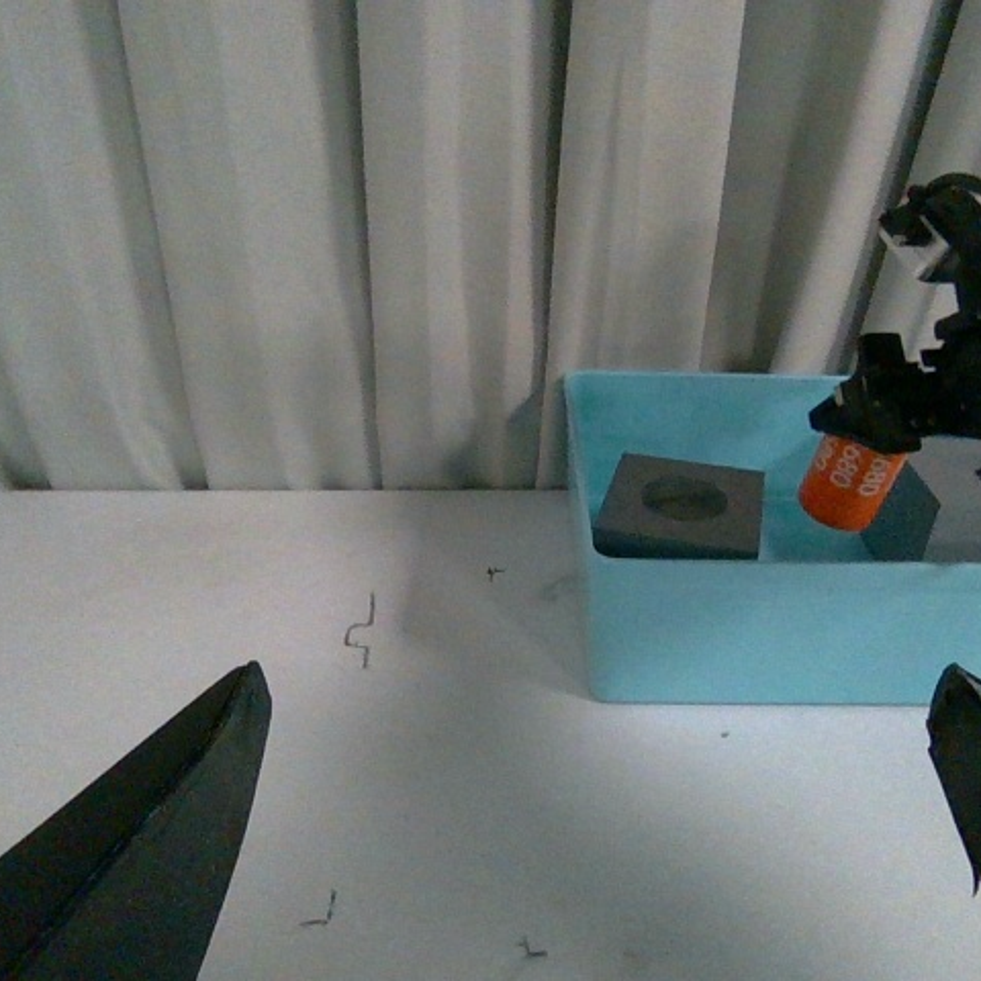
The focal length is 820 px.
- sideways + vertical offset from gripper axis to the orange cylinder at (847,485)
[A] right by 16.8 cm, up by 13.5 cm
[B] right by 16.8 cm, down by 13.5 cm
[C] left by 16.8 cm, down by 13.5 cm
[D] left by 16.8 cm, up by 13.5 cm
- [B]
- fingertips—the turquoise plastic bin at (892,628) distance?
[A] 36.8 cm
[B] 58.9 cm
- [A]
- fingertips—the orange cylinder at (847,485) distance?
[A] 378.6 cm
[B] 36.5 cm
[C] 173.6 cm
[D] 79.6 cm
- [B]
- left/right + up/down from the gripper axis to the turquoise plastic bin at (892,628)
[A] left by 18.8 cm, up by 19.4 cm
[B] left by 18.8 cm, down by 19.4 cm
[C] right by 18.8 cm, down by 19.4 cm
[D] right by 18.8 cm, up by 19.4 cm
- [C]
